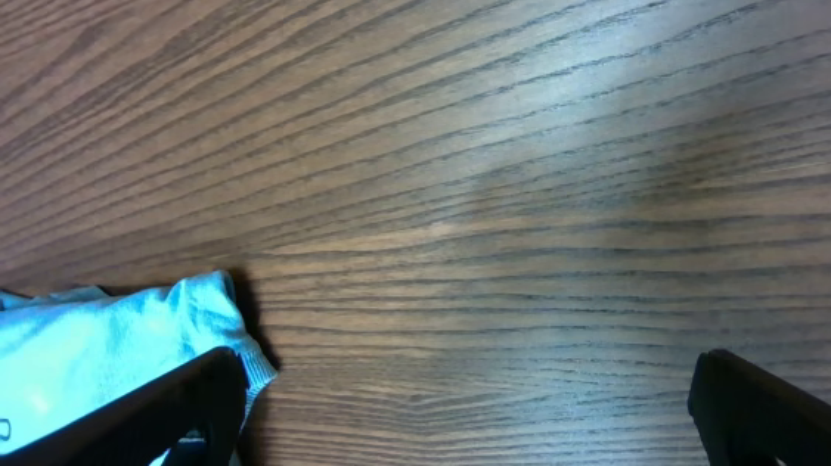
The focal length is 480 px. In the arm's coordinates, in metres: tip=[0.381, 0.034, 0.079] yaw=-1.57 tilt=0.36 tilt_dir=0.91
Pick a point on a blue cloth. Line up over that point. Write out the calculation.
Blue cloth: pixel (90, 342)
Where the gripper would land: (537, 246)
Gap right in the image ≈ -0.190 m
Gap up in the image ≈ -0.054 m
Image right, in the arm's axes = (cos(yaw), sin(yaw)) = (cos(-1.57), sin(-1.57)) = (0.001, -1.000)
Image up, in the arm's axes = (-sin(yaw), cos(yaw)) = (1.000, 0.001)
Move = gap right * image right + gap up * image up = -0.190 * (0.001, -1.000) + (-0.054) * (1.000, 0.001) = (-0.054, 0.190) m
Goal = tip + move = (0.381, 0.034) + (-0.054, 0.190) = (0.327, 0.224) m
Distance to move = sqrt((-0.054)^2 + 0.190^2) = 0.198 m
Already lined up (within 0.02 m)? 0.198 >= 0.02, so no
